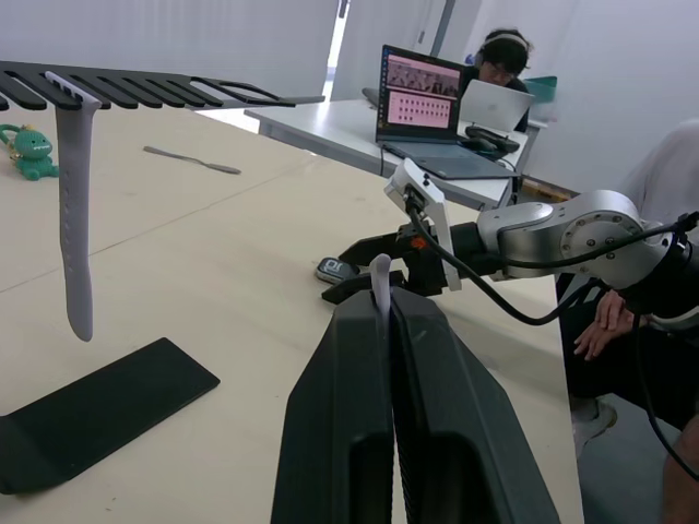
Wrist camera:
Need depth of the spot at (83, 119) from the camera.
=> ~137 millimetres
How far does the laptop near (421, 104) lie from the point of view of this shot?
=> ~1171 millimetres
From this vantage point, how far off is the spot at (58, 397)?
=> ~232 millimetres
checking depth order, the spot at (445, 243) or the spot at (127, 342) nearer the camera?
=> the spot at (127, 342)
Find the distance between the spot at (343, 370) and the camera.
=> ~66 millimetres
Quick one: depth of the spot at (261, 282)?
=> ~380 millimetres
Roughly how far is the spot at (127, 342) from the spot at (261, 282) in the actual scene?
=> ~125 millimetres
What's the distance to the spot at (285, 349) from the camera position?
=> ~312 millimetres
